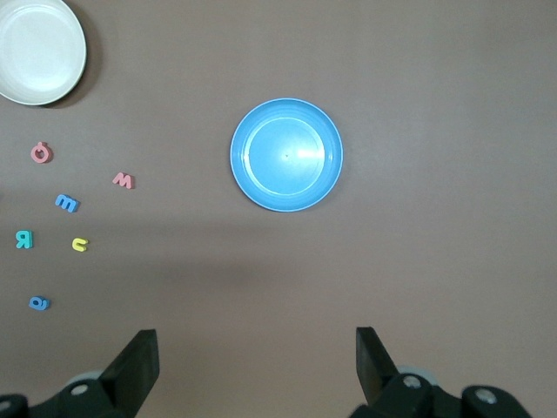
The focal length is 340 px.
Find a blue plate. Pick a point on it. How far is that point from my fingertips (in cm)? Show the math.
Where the fingertips would meet: pixel (258, 333), depth ≈ 16.4 cm
Blue plate: pixel (287, 145), depth ≈ 60.6 cm
Ahead = object depth - fingertip depth = 60.6 - 16.4 = 44.2 cm
Right of the fingertips ≈ 2.4 cm
Down from the fingertips ≈ -17.6 cm
Total distance = √(ahead² + right² + down²) = √(44.2² + 2.4² + (-17.6)²) = 47.6 cm
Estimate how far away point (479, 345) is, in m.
0.63
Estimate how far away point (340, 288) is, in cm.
62.9
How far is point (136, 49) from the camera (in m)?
0.61
